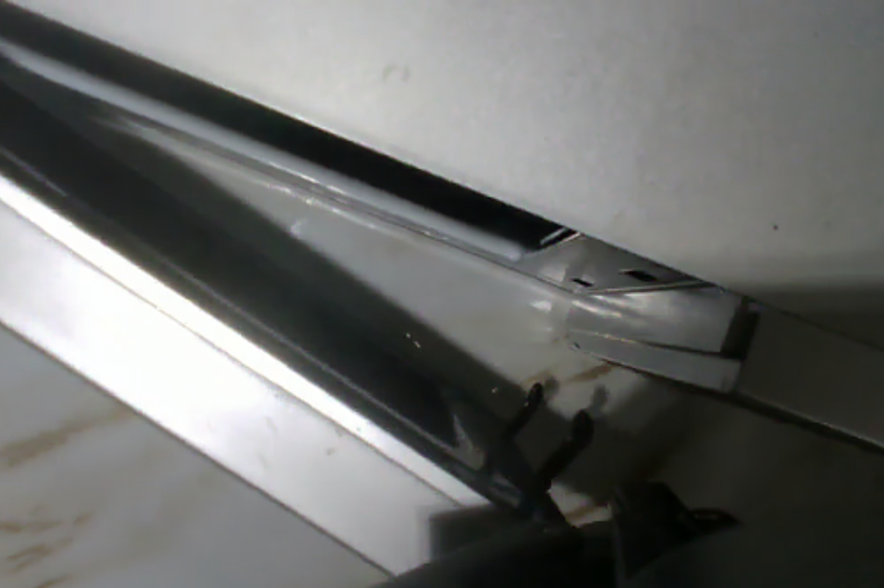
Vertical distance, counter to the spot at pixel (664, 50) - 27.9 centimeters
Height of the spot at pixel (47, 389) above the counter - 0.0 centimeters
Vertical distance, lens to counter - 46.5 centimeters
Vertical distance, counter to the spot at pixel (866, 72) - 28.1 centimeters
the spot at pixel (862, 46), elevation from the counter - 28.2 centimeters
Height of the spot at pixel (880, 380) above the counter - 27.1 centimeters
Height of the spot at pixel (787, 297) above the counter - 27.3 centimeters
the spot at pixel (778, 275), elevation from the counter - 27.3 centimeters
